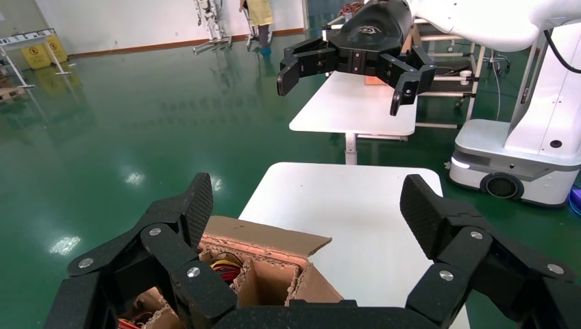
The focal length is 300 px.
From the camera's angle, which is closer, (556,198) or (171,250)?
(171,250)

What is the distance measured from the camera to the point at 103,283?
9.0cm

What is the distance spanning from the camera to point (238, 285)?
15.80 inches

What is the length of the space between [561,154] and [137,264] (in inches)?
73.04

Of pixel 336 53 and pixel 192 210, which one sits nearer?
pixel 192 210

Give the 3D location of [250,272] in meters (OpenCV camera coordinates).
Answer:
(-0.058, 0.149, 0.423)

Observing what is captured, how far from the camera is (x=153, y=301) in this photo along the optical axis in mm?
419

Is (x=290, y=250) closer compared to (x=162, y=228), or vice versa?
(x=162, y=228)

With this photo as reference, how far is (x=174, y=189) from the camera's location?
6.958 ft

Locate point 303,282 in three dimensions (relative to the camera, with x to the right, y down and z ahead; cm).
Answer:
(1.7, 15.2, 39.5)

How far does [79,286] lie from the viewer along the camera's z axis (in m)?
0.083

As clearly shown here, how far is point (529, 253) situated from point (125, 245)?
0.137m

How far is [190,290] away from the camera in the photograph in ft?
0.264

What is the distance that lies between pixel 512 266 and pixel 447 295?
0.039 m

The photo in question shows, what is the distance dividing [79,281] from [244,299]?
36.9cm

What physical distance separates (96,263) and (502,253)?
5.38 inches

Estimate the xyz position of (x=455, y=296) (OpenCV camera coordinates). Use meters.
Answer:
(0.043, 0.034, 0.078)

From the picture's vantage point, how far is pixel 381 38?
0.314m

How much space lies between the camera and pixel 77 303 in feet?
0.253

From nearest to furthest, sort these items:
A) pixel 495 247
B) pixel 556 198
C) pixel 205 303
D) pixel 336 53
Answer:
pixel 205 303 → pixel 495 247 → pixel 336 53 → pixel 556 198

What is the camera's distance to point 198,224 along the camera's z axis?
137 millimetres

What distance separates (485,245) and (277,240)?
15.11 inches

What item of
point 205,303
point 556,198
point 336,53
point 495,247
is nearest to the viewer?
point 205,303
